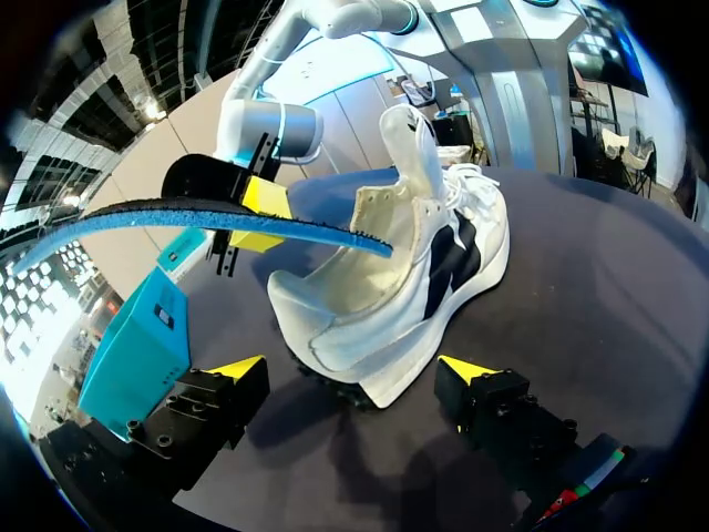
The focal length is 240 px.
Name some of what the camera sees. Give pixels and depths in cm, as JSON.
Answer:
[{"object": "white shoe", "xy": [421, 277], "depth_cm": 14.3}]

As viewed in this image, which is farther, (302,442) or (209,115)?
(209,115)

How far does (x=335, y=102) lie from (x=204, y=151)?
143.1cm

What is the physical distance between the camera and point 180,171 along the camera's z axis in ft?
0.506

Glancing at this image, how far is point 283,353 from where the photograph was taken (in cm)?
25.8

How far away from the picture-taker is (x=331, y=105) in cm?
203.8

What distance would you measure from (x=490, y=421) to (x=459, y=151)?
2492 mm

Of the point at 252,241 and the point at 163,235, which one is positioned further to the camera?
the point at 163,235

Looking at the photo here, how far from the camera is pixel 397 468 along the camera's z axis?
12.2 cm

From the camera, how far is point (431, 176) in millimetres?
145

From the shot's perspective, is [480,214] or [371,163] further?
[371,163]

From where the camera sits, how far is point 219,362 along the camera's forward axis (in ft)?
0.952

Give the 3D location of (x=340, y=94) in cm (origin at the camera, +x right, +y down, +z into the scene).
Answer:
(-12.9, -193.2, 202.9)

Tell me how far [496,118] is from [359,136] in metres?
2.180

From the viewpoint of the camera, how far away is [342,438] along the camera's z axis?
156mm

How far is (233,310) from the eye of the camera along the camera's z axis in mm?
385

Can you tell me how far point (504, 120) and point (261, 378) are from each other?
77.3 cm

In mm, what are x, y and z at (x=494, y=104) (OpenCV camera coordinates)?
(416, -488, 459)
